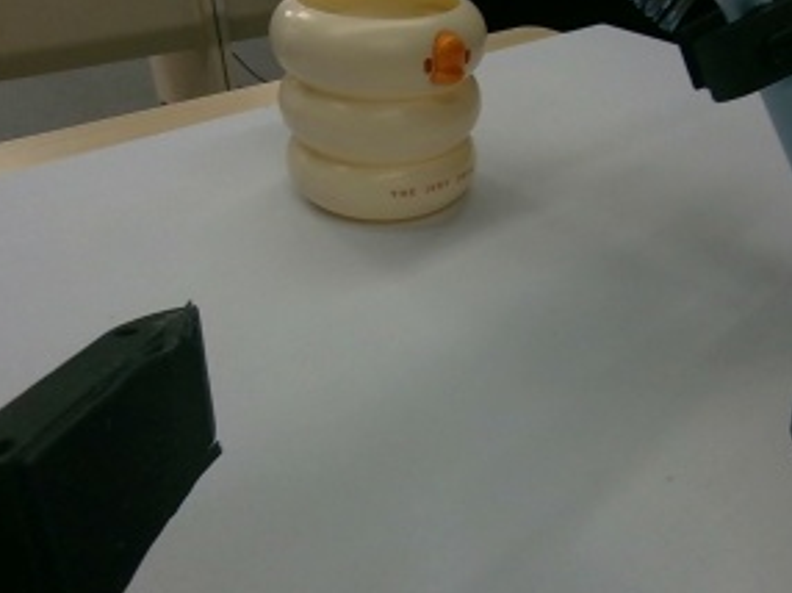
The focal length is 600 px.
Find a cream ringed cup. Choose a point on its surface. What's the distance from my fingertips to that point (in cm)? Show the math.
Where the fingertips would meet: at (505, 323), depth ≈ 11.4 cm
Cream ringed cup: at (378, 95), depth ≈ 27.1 cm
Ahead = object depth - fingertip depth = 27.1 - 11.4 = 15.7 cm
Right of the fingertips ≈ -4.4 cm
Down from the fingertips ≈ -9.2 cm
Straight-line distance = √(ahead² + right² + down²) = √(15.7² + (-4.4)² + (-9.2)²) = 18.7 cm
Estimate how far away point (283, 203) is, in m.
0.331
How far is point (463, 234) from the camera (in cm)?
31.8
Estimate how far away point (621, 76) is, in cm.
52.9
